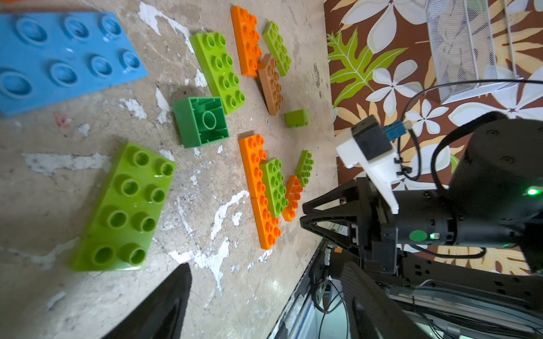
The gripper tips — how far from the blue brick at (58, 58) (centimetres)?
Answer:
13.4 centimetres in a straight line.
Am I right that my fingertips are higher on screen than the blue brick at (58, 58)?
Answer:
No.
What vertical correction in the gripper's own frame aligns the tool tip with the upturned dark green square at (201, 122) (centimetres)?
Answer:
In the end effector's frame, the vertical correction needed to align with the upturned dark green square at (201, 122) is 5.3 centimetres up.
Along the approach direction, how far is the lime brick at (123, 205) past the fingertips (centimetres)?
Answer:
Looks like 2.1 centimetres.
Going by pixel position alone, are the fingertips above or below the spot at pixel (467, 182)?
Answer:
In the camera image, the fingertips are below the spot at pixel (467, 182).
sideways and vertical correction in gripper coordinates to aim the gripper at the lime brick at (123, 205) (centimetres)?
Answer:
To center the lime brick at (123, 205) on the tool axis, the gripper moves 7.9 centimetres to the left and 2.3 centimetres up.
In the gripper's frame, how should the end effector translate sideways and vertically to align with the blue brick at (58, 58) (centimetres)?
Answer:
The alignment correction needed for the blue brick at (58, 58) in the tool frame is 9.4 centimetres to the left and 9.0 centimetres up.
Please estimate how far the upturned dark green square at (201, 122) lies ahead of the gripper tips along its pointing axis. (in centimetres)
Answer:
Roughly 7.5 centimetres.
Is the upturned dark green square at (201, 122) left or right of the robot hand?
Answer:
That's left.
